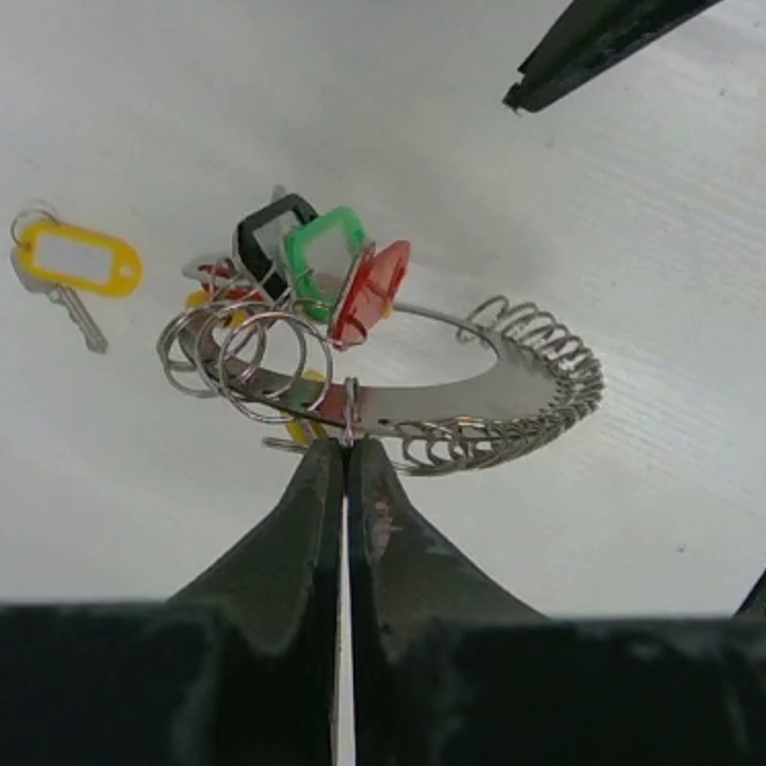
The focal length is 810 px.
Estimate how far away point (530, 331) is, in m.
0.284
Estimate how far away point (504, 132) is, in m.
0.279
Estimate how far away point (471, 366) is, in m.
0.303
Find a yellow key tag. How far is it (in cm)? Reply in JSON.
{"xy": [60, 253], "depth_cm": 30.8}
